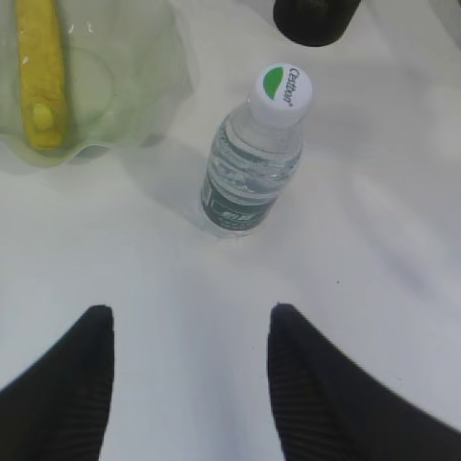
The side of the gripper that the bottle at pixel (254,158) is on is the right.
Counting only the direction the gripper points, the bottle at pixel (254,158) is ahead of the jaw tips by 18.1 cm.
